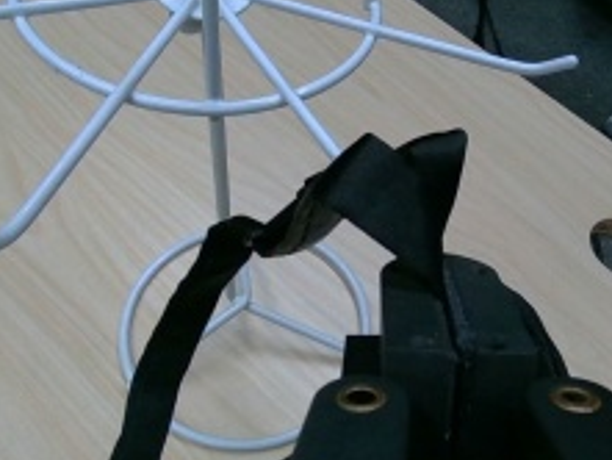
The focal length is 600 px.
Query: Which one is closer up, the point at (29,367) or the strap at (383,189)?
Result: the strap at (383,189)
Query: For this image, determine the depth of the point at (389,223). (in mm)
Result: 96 mm
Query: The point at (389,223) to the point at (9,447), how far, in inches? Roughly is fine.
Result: 11 in
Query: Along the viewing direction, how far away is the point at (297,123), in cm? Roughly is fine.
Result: 44 cm
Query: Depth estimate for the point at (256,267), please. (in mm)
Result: 365 mm
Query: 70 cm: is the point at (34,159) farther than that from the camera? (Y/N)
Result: N
